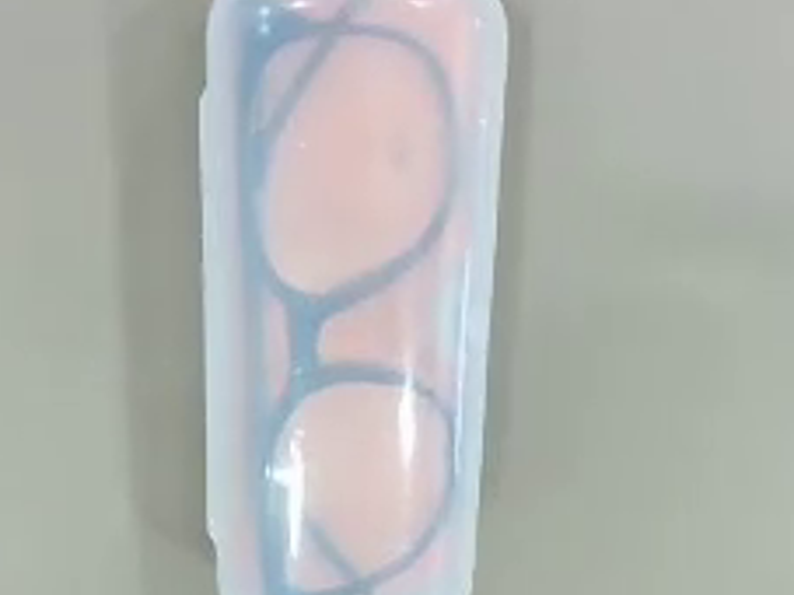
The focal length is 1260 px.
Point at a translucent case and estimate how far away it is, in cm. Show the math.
Position in the image: (351, 110)
Edge pixels: (204, 297), (487, 313)
Size in the image = √((487 - 204)² + (313 - 297)²) = 283 px
Physical size ≈ 6.2 cm
Depth = focal length · physical size / size in the image = 1260 · 6.2 / 283 = 27.6 cm
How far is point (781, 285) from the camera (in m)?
0.309
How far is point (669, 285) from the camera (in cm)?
30.3
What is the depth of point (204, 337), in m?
0.286
